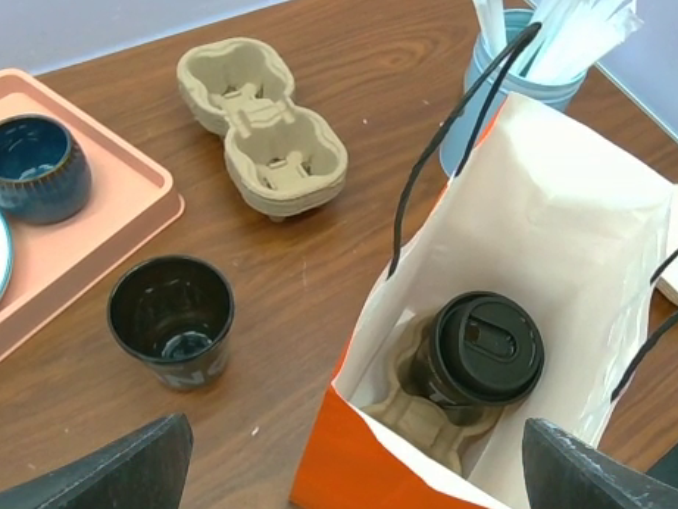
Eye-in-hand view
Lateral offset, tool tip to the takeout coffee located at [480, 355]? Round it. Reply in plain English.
Compared with the fingertips, the takeout coffee located at [480, 355] sits off to the side by 3 in right.

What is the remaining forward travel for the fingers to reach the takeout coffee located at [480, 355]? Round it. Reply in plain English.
The approach-axis offset between the TCP and the takeout coffee located at [480, 355] is 7 in.

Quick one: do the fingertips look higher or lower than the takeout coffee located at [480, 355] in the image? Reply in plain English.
The fingertips are lower in the image.

